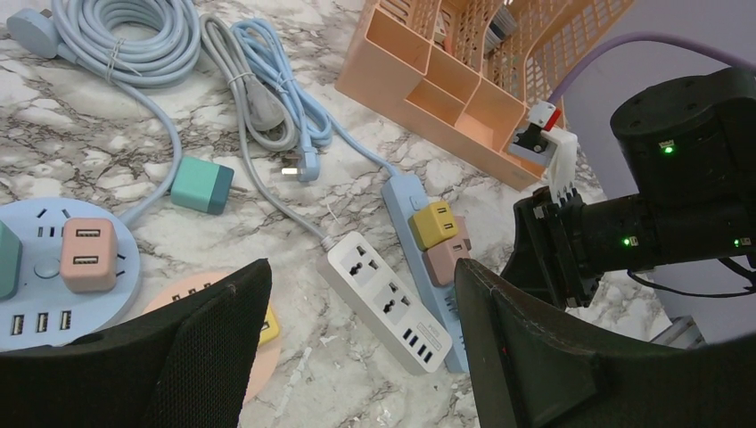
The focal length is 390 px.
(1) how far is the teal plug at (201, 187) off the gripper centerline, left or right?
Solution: Close to 5.9 inches left.
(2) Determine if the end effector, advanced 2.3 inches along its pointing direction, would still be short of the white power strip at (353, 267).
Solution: yes
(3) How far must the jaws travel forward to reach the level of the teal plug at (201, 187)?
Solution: That'd be 6.2 inches.
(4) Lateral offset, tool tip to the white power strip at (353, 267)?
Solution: 0.8 inches left, roughly.
